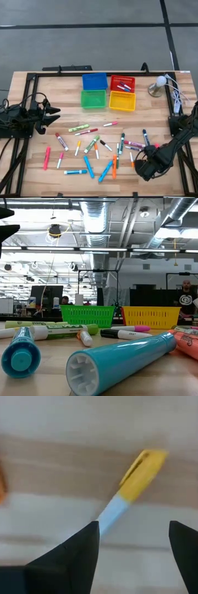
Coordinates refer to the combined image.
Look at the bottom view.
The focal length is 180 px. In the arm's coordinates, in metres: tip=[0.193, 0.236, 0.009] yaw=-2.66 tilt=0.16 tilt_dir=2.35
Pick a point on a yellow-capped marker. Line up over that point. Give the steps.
Yellow-capped marker: at (134, 484)
Where the gripper would land: (130, 507)
Gap right in the picture ≈ 0.000 m
Gap up in the picture ≈ 0.020 m
Picture right, in the arm's axes = (cos(yaw), sin(yaw)) = (cos(-2.66), sin(-2.66)) = (-0.886, -0.463)
Picture up, in the arm's axes = (-sin(yaw), cos(yaw)) = (0.463, -0.886)
Move = gap right × picture right + gap up × picture up = 0.000 × (-0.886, -0.463) + 0.020 × (0.463, -0.886) = (0.009, -0.018) m
Goal = tip + move = (0.193, 0.236) + (0.009, -0.018) = (0.202, 0.218) m
Distance to move = √(0.009² + (-0.018)²) = 0.02012 m
Lined up already (within 0.02 m)? 0.02012 ≥ 0.02, so no
